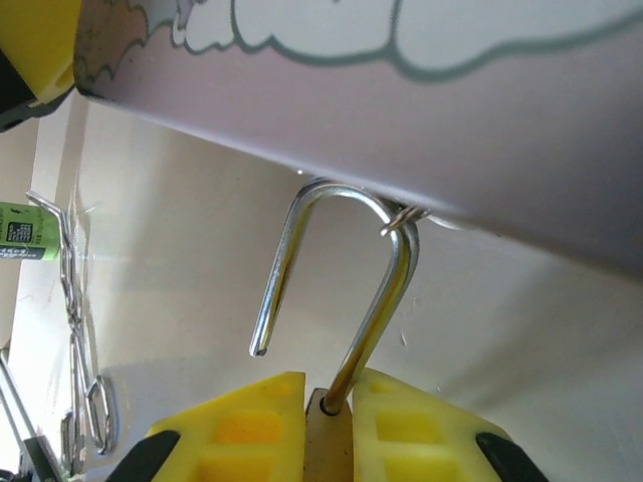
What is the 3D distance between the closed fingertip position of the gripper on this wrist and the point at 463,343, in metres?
0.035

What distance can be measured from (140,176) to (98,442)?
0.583 feet

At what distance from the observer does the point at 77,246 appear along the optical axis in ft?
1.059

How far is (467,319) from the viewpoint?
0.315ft

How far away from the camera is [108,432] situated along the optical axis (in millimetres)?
246

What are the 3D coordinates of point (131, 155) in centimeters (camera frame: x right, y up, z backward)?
(-12.3, 5.5, -25.6)

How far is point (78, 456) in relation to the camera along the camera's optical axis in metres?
0.283

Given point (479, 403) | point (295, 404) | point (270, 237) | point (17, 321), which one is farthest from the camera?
point (17, 321)

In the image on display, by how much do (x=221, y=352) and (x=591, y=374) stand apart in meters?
0.133

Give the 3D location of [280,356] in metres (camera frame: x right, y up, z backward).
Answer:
(-0.014, -0.043, -0.142)

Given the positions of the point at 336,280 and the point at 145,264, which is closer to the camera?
the point at 336,280

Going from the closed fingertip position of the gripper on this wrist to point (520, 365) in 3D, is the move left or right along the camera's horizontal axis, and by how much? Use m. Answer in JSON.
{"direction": "right", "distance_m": 0.044}

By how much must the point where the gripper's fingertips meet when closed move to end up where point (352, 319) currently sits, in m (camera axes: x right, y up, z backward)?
(0.009, 0.009, -0.027)

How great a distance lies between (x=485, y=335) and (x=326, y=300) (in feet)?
0.170

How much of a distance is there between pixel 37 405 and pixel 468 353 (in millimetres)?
437

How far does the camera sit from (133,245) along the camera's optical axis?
0.243m

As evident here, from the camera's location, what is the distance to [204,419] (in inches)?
2.58

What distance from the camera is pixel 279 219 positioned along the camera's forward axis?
0.148 metres

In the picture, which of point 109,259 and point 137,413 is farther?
point 109,259

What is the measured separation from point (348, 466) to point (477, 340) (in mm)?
43

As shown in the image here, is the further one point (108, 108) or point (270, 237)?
point (108, 108)

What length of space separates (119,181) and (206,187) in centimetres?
11.8

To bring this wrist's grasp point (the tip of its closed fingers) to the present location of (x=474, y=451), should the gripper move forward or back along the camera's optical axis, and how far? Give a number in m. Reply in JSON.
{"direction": "back", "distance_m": 0.037}

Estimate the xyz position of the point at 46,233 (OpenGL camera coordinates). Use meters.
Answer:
(-0.247, 0.005, -0.354)

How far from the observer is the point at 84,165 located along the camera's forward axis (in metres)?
0.328

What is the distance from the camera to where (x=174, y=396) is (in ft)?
0.636

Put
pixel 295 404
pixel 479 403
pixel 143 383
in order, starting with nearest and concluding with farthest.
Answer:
pixel 295 404 → pixel 479 403 → pixel 143 383
